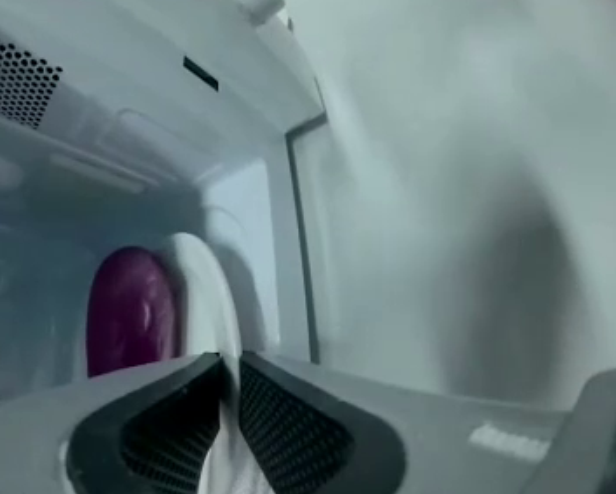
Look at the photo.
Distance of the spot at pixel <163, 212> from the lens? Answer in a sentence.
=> The depth is 17.2 centimetres.
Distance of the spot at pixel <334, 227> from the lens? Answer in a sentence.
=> The depth is 17.7 centimetres.
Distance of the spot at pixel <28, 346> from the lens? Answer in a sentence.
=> The depth is 17.3 centimetres.
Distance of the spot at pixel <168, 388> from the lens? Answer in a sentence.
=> The depth is 7.6 centimetres.
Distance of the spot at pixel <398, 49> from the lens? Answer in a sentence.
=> The depth is 17.6 centimetres.
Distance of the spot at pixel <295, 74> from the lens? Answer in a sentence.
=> The depth is 15.4 centimetres.
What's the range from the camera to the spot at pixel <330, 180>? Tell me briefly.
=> Around 18.5 centimetres.
